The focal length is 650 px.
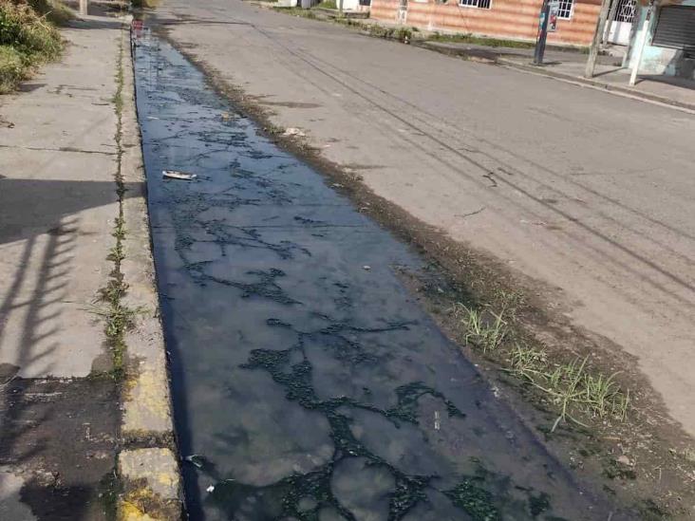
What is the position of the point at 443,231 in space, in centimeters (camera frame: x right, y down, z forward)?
(89, -27, 599)

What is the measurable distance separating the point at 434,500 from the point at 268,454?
2.59 feet

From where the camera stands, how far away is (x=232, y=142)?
27.8 ft

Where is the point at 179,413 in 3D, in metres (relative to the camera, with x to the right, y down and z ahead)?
(-0.84, 0.76, 3.23)

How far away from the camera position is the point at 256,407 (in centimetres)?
335

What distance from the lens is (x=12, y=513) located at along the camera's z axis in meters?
2.33

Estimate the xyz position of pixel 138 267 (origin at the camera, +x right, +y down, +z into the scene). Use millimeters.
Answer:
(-1380, 44, 4270)

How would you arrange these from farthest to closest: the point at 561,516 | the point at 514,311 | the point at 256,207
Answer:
the point at 256,207, the point at 514,311, the point at 561,516

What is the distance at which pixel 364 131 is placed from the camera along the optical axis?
978 centimetres

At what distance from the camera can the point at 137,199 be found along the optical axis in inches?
216

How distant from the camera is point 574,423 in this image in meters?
3.41

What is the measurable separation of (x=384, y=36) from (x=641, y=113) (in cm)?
1966

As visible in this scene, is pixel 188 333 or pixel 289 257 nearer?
pixel 188 333

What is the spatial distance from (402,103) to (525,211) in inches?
255

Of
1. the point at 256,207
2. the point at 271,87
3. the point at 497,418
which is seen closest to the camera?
the point at 497,418

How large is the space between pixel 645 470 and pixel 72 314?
122 inches

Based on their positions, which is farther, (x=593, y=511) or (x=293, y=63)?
(x=293, y=63)

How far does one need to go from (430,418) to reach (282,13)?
158 feet

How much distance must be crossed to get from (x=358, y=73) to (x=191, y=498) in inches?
598

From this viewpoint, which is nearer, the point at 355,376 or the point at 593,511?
the point at 593,511

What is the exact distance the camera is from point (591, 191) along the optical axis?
25.1 feet

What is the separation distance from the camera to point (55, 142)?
7.07m

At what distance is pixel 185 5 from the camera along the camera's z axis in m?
43.4
